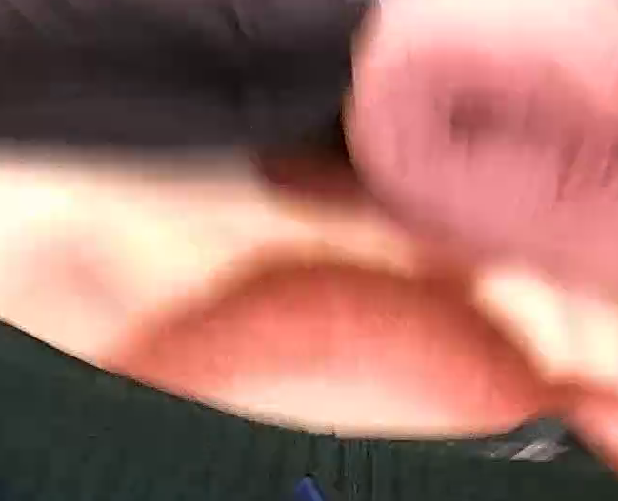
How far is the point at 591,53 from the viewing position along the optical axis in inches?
9.14

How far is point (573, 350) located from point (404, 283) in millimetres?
86

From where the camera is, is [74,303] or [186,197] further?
[186,197]

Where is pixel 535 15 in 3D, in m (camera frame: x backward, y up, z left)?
(-0.242, 0.110, -0.111)

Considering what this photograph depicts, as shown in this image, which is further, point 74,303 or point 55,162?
point 55,162

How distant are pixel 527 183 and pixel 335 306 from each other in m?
0.112

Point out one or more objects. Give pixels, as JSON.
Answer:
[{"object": "ribbed hem", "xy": [157, 460]}]

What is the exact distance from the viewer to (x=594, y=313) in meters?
0.263

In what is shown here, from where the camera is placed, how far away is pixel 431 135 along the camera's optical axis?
24.8cm

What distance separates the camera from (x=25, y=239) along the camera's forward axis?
0.222 meters

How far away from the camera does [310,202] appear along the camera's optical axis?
26.0cm

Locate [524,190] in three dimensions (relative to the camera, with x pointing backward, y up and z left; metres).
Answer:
(-0.261, 0.030, -0.102)

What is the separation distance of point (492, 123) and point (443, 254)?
0.065 metres

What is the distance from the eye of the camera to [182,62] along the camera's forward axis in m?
0.232

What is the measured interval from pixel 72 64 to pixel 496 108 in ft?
0.598

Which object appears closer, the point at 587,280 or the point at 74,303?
the point at 74,303

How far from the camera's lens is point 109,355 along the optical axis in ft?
0.644

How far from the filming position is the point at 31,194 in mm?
236
